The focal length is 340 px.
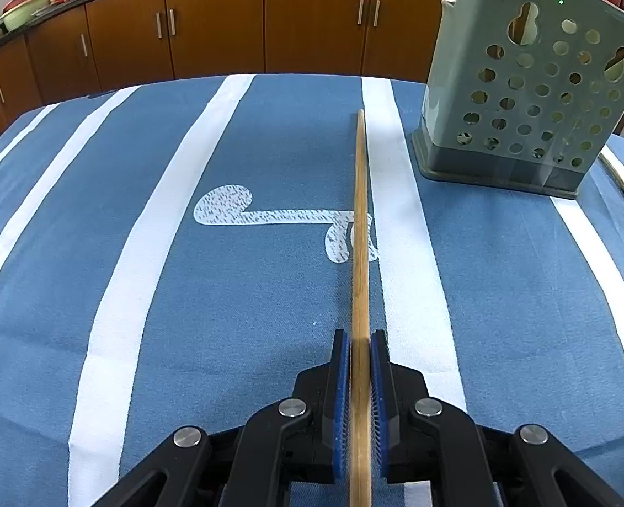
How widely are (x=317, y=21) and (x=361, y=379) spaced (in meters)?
1.281

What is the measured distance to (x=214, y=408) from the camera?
0.113 metres

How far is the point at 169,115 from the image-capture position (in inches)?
9.92

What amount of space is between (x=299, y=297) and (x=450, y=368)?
0.069 m

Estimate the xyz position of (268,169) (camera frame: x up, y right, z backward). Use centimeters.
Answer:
(5.0, -2.7, -20.1)

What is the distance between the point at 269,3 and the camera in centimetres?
97.4

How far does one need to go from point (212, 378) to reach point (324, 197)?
11.1 centimetres

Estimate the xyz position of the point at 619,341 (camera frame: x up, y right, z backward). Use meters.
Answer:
(-0.047, 0.160, -0.120)

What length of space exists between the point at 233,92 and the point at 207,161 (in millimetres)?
106

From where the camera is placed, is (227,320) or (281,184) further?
(281,184)

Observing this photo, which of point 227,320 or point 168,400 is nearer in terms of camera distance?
point 168,400

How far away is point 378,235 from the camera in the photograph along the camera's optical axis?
168 millimetres

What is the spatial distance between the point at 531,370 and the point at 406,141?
0.172m

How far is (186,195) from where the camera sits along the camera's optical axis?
0.613 feet

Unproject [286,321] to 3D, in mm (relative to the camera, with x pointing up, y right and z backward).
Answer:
(-28, -11, -137)

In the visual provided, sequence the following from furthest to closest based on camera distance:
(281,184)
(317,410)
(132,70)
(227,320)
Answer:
(132,70)
(281,184)
(227,320)
(317,410)

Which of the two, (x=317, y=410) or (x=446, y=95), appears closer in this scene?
(x=317, y=410)

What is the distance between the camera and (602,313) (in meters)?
0.132

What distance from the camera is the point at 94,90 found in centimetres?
115.5

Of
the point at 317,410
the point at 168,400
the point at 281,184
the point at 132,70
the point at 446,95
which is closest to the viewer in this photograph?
the point at 317,410

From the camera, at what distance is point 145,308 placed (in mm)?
139

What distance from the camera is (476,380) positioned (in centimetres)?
11.8

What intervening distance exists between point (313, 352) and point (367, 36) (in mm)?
1288
